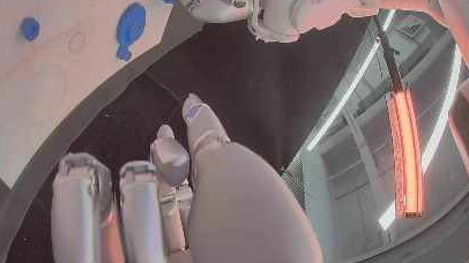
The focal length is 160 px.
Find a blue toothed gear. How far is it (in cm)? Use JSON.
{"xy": [131, 27], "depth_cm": 18.9}
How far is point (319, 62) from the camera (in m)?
0.968
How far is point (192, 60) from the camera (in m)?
0.933
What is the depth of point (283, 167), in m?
1.346
